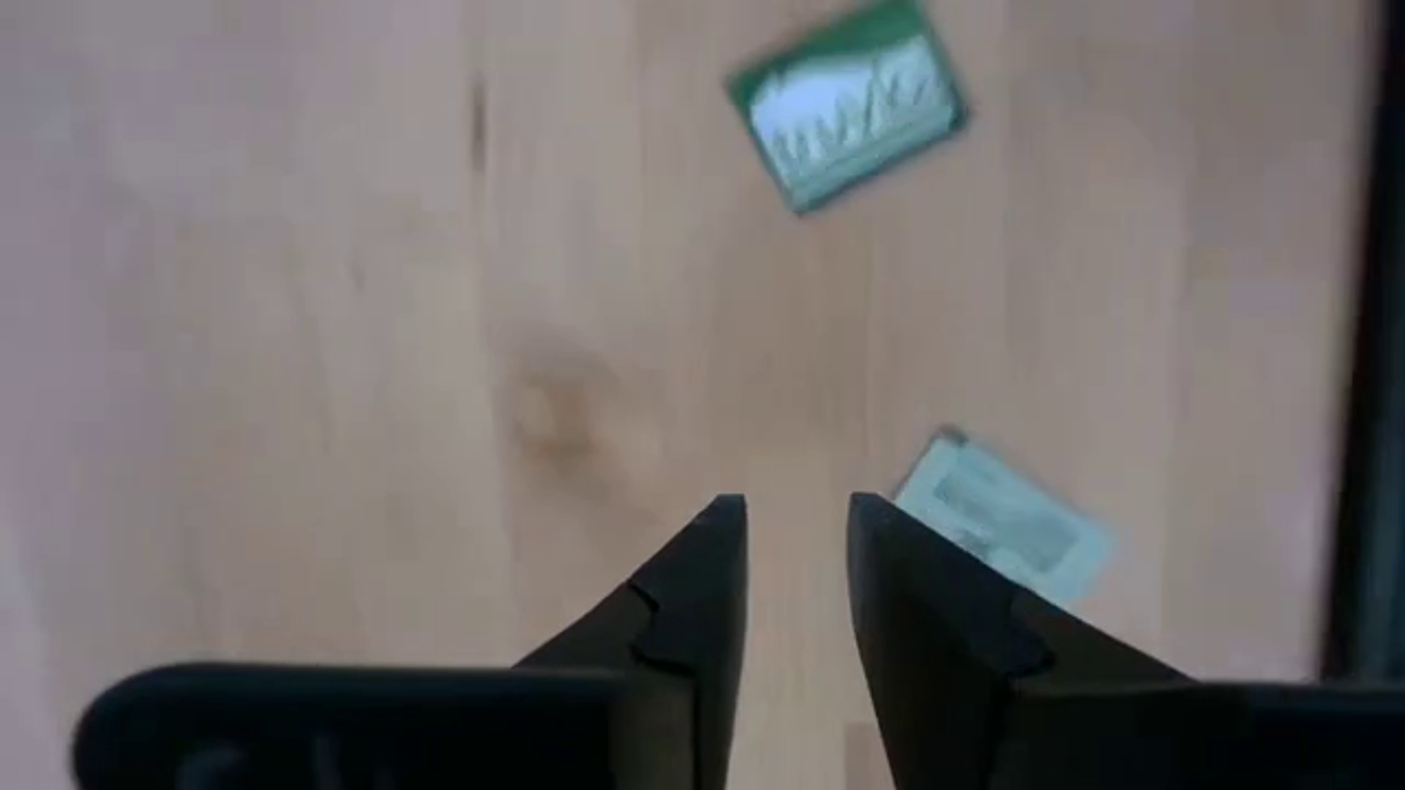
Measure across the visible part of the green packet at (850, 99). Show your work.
True span ≈ 5.2 cm
Opposite edges: (758, 149), (942, 51)
Span in pixels = √((942 − 758)² + (149 − 51)²) = 208 px
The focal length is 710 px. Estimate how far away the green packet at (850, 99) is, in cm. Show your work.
Distance = focal length × true span ÷ span in pixels = 710 × 5.2 ÷ 208 = 17.8 cm
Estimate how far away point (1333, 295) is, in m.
0.188
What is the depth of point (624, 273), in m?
0.189
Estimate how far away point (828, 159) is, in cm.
18.4
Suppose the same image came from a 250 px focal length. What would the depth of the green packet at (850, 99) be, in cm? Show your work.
Distance = focal length × true span ÷ span in pixels = 250 × 5.2 ÷ 208 = 6.2 cm
